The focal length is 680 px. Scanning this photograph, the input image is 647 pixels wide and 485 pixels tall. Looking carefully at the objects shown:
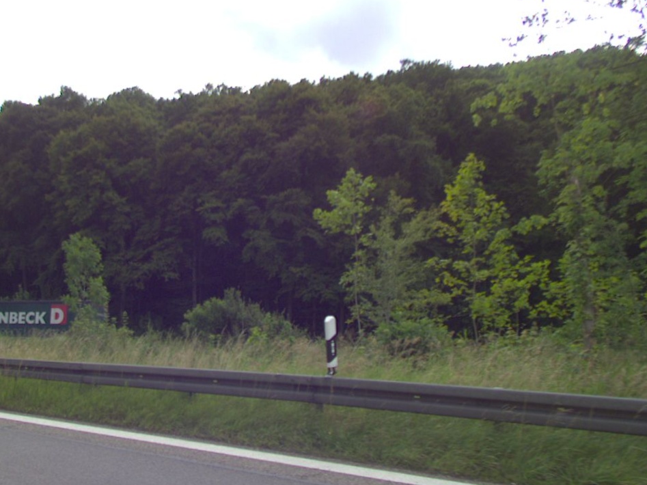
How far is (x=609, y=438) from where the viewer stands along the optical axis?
247 inches

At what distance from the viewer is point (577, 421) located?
639cm

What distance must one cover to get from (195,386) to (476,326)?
1388cm

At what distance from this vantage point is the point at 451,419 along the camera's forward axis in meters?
7.30

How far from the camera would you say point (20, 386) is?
9.86 meters

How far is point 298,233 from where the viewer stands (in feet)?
229

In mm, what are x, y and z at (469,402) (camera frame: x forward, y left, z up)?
(6936, -1379, -1522)

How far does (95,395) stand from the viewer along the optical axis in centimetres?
922

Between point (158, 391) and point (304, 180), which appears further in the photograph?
point (304, 180)

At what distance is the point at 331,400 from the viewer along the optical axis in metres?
7.59

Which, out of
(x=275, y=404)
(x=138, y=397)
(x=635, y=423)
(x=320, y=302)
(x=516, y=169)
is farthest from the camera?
(x=516, y=169)

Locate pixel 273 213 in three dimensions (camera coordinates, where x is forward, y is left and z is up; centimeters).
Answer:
(7138, 526, 295)

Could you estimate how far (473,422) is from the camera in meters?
7.27

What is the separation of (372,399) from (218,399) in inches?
94.2

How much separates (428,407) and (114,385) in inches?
181

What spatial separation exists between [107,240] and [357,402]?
241 feet

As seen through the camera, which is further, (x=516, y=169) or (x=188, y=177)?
(x=516, y=169)

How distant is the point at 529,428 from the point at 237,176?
70.0m

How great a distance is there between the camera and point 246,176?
76.1m

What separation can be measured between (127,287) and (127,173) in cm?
1314

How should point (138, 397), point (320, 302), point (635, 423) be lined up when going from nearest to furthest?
point (635, 423), point (138, 397), point (320, 302)

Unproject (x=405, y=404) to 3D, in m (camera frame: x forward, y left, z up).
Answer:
(7.13, -0.81, -1.61)

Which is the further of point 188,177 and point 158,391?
point 188,177
